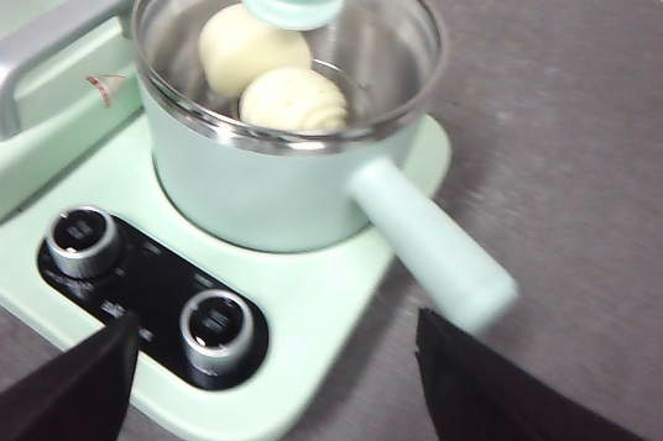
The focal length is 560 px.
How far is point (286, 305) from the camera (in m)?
0.284
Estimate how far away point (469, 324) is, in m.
0.224
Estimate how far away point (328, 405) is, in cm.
30.9
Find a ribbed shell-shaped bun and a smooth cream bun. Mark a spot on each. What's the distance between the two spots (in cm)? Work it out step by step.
Ribbed shell-shaped bun: pixel (296, 103), depth ≈ 28.5 cm
Smooth cream bun: pixel (240, 45), depth ≈ 30.8 cm
Gap in the image plane ≈ 4.7 cm
Depth gap = 30.8 - 28.5 = 2.3 cm
Total distance = √(gap in the image plane² + depth gap²) = √(4.7² + 2.3²) = 5.2 cm
